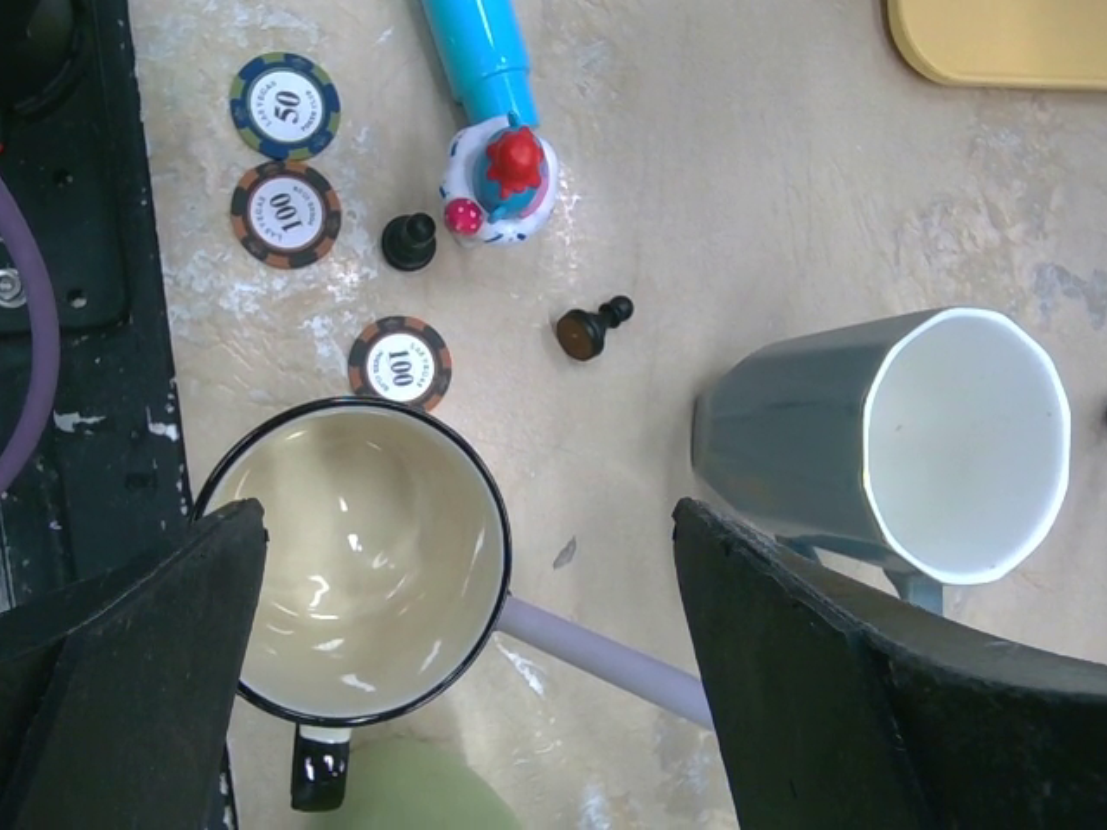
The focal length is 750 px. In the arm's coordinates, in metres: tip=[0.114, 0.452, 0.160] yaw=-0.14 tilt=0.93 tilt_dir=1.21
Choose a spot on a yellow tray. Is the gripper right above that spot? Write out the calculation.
Yellow tray: pixel (1049, 44)
Where the gripper would land: (362, 526)
Offset right in the picture ≈ 0.338 m
Offset up in the picture ≈ 0.237 m
Picture right, in the arm's axes = (cos(yaw), sin(yaw)) = (cos(-0.14), sin(-0.14)) = (0.990, -0.140)
Picture up, in the arm's axes = (-sin(yaw), cos(yaw)) = (0.140, 0.990)
Move = offset right × picture right + offset up × picture up = 0.338 × (0.990, -0.140) + 0.237 × (0.140, 0.990) = (0.368, 0.187) m
Goal = tip + move = (0.114, 0.452) + (0.368, 0.187) = (0.482, 0.639) m
Distance to move = √(0.368² + 0.187²) = 0.413 m
Lined up (within 0.02 m)? 0.413 ≥ 0.02, so no
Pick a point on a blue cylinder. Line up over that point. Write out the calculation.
Blue cylinder: pixel (478, 78)
Where the gripper would land: (362, 526)
Offset right in the picture ≈ 0.035 m
Offset up in the picture ≈ 0.162 m
Picture right, in the arm's axes = (cos(yaw), sin(yaw)) = (cos(-0.14), sin(-0.14)) = (0.990, -0.140)
Picture up, in the arm's axes = (-sin(yaw), cos(yaw)) = (0.140, 0.990)
Move = offset right × picture right + offset up × picture up = 0.035 × (0.990, -0.140) + 0.162 × (0.140, 0.990) = (0.057, 0.155) m
Goal = tip + move = (0.114, 0.452) + (0.057, 0.155) = (0.171, 0.607) m
Distance to move = √(0.057² + 0.155²) = 0.165 m
Lined up to begin with (within 0.02 m)? 0.165 ≥ 0.02, so no
